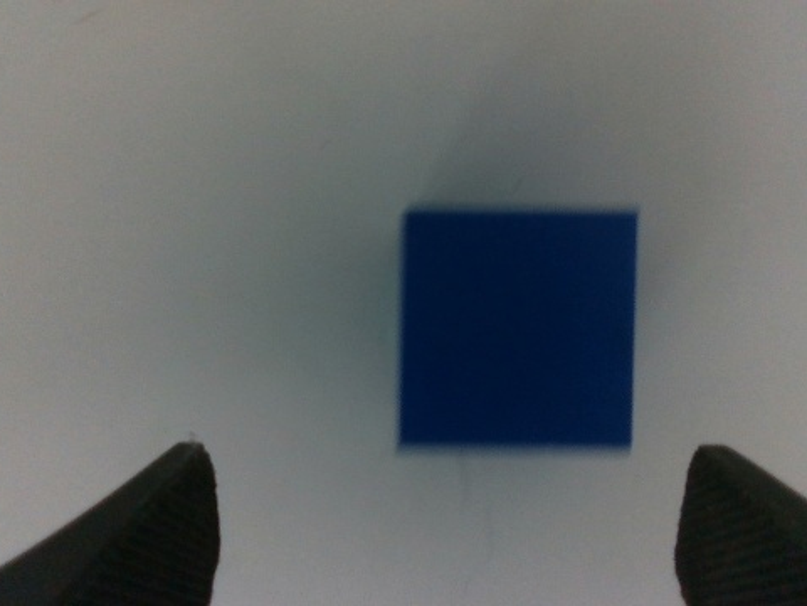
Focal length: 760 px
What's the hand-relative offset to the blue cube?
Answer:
2.1 centimetres to the right; 1.5 centimetres up; 7.3 centimetres forward
